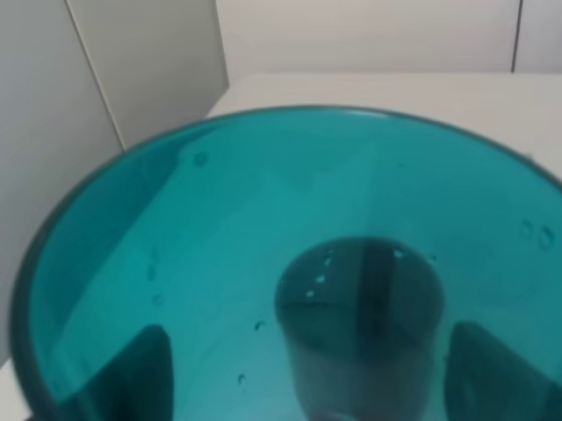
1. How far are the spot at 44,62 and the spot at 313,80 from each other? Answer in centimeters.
30.9
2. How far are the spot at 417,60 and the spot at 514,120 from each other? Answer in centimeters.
18.1
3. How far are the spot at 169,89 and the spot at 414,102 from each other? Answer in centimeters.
28.1
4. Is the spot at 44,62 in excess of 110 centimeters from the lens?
No
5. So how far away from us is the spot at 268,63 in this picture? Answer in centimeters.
73.1
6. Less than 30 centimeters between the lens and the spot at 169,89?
No
